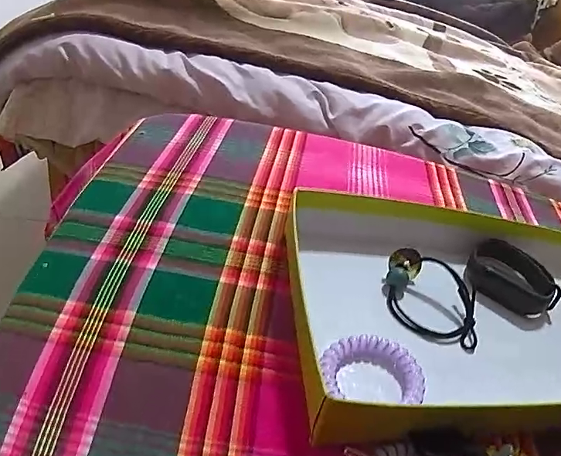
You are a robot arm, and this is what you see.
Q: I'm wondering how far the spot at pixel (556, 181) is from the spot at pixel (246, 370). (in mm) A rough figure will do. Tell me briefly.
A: ~649 millimeters
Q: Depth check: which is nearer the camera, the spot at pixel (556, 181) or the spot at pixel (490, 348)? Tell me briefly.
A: The spot at pixel (490, 348), it seems.
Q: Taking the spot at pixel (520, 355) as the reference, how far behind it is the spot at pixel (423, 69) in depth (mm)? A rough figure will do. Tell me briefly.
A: 673 millimeters farther.
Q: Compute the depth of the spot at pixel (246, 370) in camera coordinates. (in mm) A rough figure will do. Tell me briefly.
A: About 211 millimeters.
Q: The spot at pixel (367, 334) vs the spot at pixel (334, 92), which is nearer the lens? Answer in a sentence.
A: The spot at pixel (367, 334) is closer.
